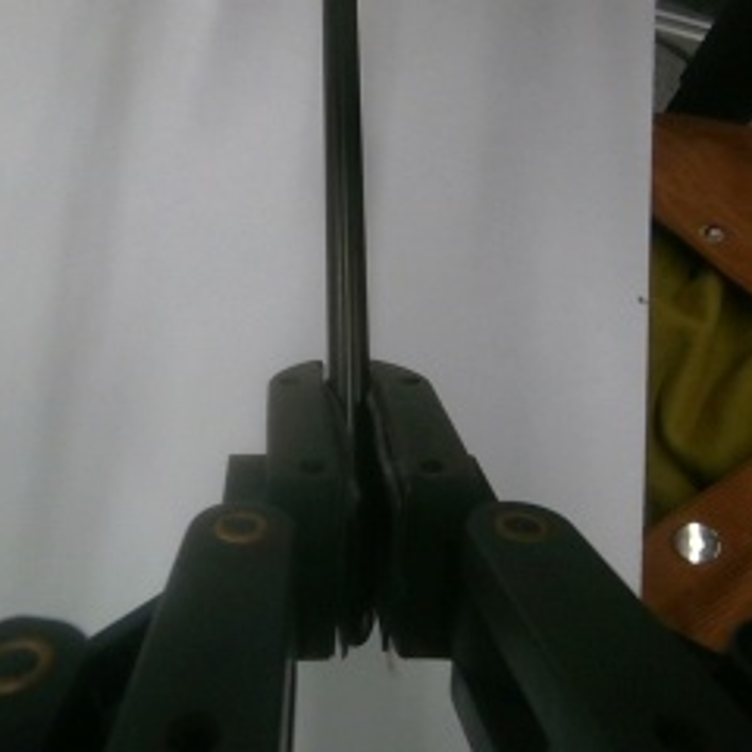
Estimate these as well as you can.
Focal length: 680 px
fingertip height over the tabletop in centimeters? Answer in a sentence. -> To bring its tips level with the tabletop, the hand must descend 6.0 centimetres.
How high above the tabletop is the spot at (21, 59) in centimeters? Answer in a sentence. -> Relative to the tabletop, the height of the spot at (21, 59) is 0.0 centimetres.
